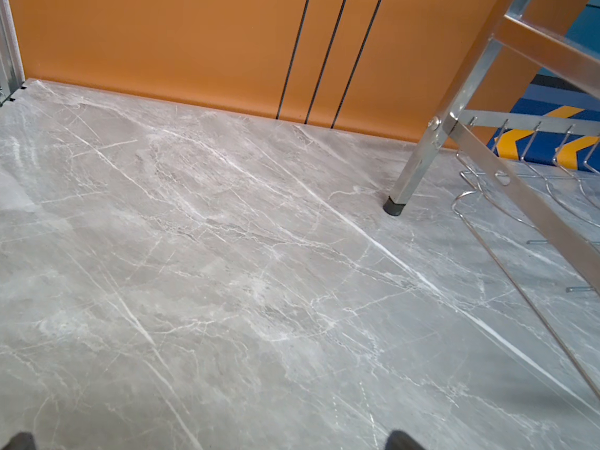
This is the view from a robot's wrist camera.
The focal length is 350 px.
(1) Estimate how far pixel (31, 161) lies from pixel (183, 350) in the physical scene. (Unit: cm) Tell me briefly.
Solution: 20.8 cm or so.
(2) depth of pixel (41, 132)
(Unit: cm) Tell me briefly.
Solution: About 28.8 cm from the camera.
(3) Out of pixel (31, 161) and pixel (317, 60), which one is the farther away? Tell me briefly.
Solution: I think pixel (317, 60).
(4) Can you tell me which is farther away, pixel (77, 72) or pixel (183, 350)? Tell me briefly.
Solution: Pixel (77, 72) is further.
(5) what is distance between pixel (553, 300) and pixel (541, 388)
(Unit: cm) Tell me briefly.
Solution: My estimate is 9.2 cm.
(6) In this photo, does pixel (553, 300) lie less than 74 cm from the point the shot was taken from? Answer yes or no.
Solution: yes
